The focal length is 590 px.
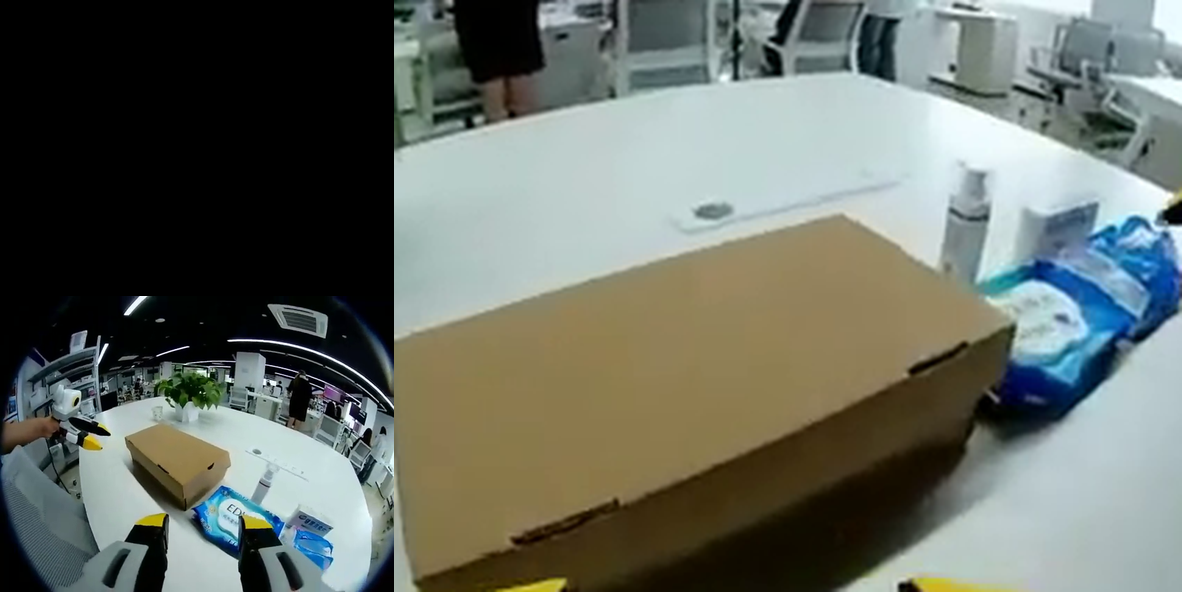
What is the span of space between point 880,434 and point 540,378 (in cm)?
15.5

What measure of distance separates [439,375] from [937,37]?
525.1 centimetres

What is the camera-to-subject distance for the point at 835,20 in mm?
2965

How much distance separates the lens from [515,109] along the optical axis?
255.3 centimetres

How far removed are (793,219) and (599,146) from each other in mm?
377

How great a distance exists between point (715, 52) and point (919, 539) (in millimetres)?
2822

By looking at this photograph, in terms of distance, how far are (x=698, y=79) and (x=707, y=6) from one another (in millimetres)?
369

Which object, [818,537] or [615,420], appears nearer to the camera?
[615,420]

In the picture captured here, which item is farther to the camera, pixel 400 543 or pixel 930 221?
pixel 930 221

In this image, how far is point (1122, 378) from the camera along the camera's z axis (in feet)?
1.334

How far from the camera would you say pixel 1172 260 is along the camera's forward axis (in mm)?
480

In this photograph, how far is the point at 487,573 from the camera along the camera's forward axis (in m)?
0.165

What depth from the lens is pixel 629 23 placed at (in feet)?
7.704

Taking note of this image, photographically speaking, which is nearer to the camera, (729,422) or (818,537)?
(729,422)

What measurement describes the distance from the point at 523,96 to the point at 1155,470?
289.3cm

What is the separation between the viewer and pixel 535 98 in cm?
258.2

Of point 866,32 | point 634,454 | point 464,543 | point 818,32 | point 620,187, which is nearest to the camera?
point 464,543

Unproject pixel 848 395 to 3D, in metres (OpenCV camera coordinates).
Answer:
(0.026, 0.041, 0.242)

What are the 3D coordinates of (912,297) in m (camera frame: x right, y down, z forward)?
(0.067, 0.000, 0.310)

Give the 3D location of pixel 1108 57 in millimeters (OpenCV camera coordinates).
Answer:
(2466, -1831, 3757)

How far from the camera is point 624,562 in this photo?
20.5cm

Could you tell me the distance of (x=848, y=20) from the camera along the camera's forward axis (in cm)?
301.2

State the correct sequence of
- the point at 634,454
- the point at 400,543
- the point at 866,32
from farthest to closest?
the point at 866,32, the point at 400,543, the point at 634,454
